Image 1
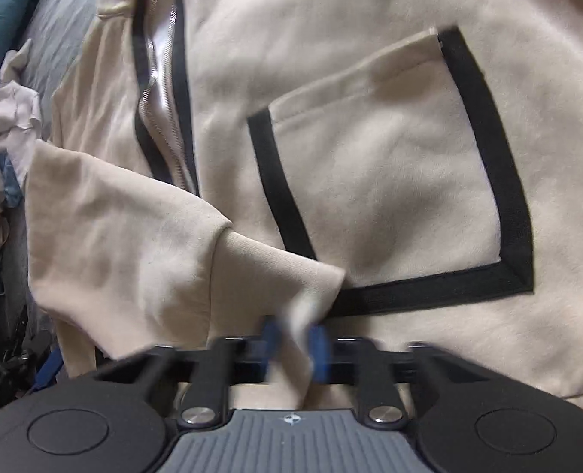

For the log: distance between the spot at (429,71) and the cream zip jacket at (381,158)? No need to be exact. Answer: 5 cm
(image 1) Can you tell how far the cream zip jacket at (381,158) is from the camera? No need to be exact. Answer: 14 cm
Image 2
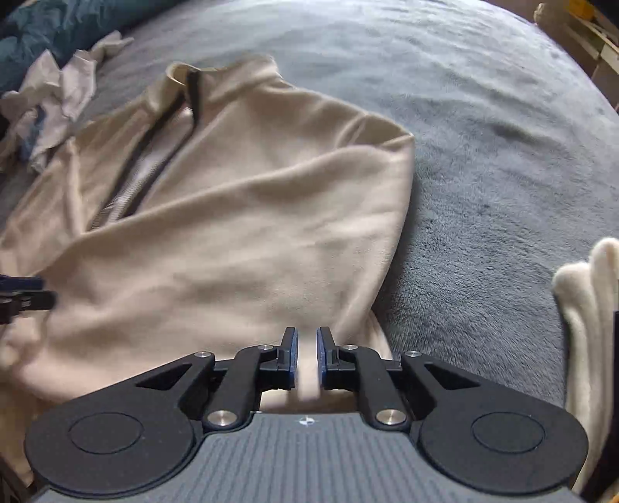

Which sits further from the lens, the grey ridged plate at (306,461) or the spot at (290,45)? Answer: the spot at (290,45)
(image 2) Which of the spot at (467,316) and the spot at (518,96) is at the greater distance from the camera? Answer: the spot at (518,96)
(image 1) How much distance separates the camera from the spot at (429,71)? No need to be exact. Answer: 12 cm
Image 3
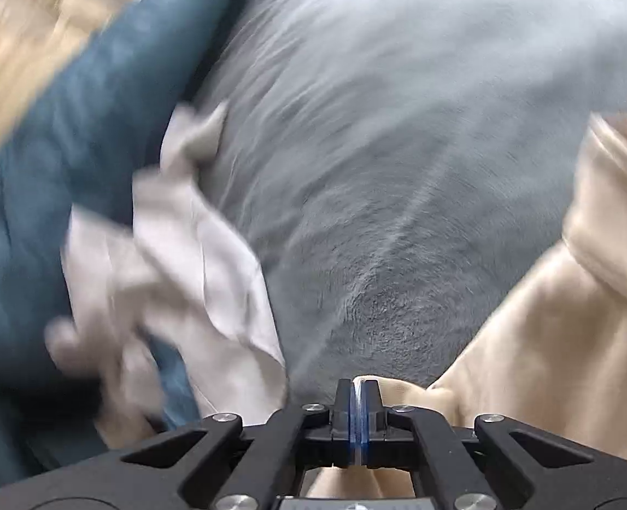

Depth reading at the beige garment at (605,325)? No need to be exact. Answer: 13 cm
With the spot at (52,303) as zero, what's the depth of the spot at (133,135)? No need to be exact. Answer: 12 cm
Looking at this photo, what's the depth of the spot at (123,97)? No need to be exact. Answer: 58 cm
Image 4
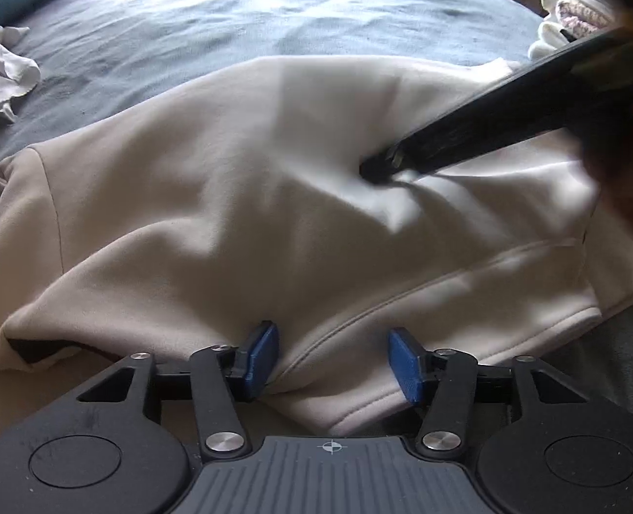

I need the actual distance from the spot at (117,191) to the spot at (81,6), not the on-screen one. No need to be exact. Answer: 78 cm
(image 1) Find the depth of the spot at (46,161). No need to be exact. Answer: 23 cm
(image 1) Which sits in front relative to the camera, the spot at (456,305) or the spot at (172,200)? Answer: the spot at (456,305)
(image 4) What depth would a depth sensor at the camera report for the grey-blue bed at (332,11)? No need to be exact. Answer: 44 cm
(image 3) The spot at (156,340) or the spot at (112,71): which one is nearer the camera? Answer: the spot at (156,340)
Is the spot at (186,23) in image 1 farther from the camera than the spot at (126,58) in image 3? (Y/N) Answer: N
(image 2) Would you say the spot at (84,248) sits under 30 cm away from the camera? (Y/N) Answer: Y
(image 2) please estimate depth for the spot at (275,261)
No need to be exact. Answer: 19 cm
